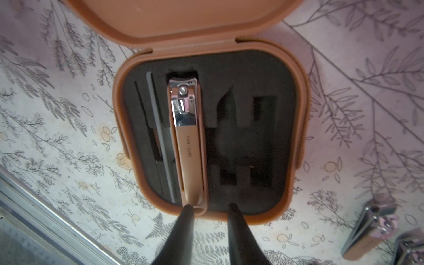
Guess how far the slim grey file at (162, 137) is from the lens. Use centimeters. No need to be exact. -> 10
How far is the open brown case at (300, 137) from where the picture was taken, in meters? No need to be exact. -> 0.08
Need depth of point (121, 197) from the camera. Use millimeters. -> 153
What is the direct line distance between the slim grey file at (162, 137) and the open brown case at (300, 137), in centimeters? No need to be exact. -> 8
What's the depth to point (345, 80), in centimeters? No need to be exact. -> 8
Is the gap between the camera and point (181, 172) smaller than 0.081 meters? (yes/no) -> No
